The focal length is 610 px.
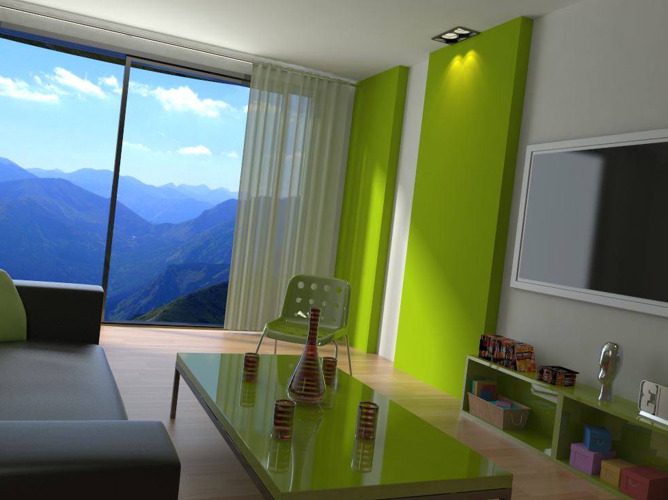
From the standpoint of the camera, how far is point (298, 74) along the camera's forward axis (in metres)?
5.88

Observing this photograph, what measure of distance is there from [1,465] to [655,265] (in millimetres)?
2972

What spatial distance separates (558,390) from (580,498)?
1.96 feet

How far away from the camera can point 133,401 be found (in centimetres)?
339

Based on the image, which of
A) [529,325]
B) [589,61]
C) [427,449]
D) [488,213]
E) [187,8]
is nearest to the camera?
[427,449]

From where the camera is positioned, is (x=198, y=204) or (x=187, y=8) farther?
(x=198, y=204)

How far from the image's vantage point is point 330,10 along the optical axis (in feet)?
14.1

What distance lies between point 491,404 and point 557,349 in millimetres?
511

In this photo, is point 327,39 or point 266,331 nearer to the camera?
point 266,331

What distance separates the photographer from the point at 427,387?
449cm

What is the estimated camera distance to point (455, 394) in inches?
169

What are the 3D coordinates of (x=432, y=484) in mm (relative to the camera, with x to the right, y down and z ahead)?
(301, 720, 1864)

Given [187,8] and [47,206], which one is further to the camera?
[47,206]

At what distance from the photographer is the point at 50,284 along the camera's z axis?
3.21m

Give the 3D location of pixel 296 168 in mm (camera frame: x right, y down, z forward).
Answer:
(-366, -799, 5947)

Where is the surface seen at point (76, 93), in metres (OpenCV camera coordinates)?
(-4.62, -2.81, 10.81)

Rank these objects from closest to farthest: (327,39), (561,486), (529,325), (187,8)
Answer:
(561,486) < (529,325) < (187,8) < (327,39)

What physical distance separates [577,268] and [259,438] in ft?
7.35

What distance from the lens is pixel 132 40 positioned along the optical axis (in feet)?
17.6

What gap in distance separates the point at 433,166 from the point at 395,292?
3.95 ft

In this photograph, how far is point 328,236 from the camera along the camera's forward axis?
6131 mm

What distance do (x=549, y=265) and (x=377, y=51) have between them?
8.15ft

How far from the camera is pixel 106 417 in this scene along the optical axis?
206cm
